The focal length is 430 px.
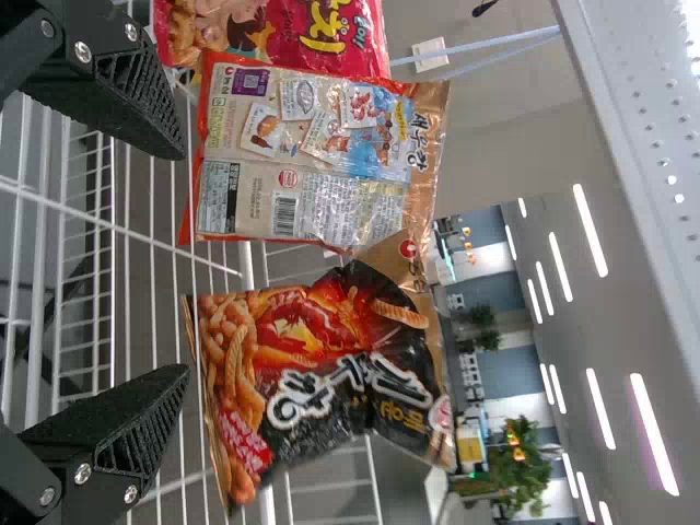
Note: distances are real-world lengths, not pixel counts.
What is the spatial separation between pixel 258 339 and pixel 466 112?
137.6 centimetres

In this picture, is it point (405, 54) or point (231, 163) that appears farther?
point (405, 54)

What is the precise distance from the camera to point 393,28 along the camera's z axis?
166.1 cm

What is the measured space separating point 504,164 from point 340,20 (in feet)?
4.820

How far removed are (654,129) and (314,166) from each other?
0.909 ft

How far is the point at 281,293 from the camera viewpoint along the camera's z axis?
0.324 meters

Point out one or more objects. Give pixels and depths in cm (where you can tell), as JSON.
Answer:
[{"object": "perforated panel", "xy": [645, 131], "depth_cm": 34.6}, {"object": "leafy plant", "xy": [520, 471]}]

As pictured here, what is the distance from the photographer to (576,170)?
185.1 cm

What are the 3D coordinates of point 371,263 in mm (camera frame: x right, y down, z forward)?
(12, 2, 315)

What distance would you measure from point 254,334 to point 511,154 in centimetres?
157.9

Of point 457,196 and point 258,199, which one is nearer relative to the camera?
point 258,199

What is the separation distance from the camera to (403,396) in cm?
28.6

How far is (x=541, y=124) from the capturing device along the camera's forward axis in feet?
4.841

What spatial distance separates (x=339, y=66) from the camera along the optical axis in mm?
403

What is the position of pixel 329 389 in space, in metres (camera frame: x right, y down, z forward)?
(-0.017, 0.090, 0.296)

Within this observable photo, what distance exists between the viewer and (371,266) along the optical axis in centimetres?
31.4

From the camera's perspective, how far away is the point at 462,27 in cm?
156.2
